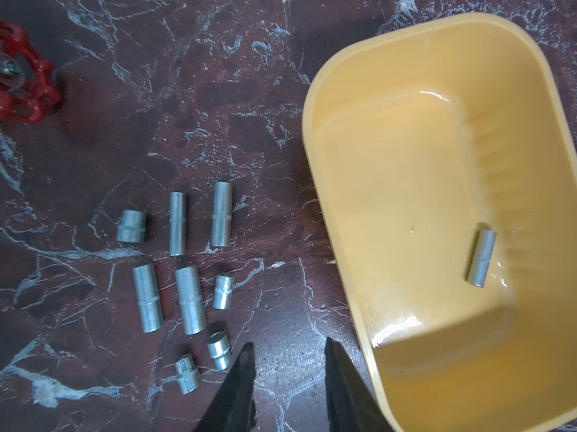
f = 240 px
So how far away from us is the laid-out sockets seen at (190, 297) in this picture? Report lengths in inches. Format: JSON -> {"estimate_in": 7.4}
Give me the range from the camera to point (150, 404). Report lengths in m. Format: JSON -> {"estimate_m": 0.198}
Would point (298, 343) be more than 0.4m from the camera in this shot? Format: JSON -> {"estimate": false}
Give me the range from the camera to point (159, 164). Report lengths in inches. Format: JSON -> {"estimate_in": 8.0}
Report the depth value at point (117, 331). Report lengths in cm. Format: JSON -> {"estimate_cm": 19.8}
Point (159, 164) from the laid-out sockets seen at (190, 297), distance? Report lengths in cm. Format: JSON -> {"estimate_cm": 10.5}
